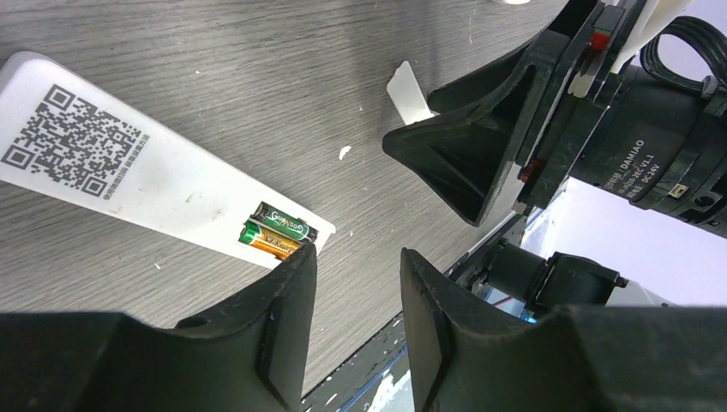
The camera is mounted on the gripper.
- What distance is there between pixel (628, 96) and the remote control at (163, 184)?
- That's roughly 0.190 meters.
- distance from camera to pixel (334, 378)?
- It's roughly 0.318 meters from the lens.
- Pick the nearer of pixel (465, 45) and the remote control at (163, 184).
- The closer one is the remote control at (163, 184).
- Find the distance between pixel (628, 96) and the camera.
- I'd estimate 0.155 meters.
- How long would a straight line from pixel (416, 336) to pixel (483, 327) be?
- I'd say 0.036 meters.
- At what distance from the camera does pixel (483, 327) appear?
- Somewhere near 0.067 meters.
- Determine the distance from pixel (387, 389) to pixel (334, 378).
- The distance is about 0.117 meters.
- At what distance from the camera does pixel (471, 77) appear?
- 0.236 meters or so.
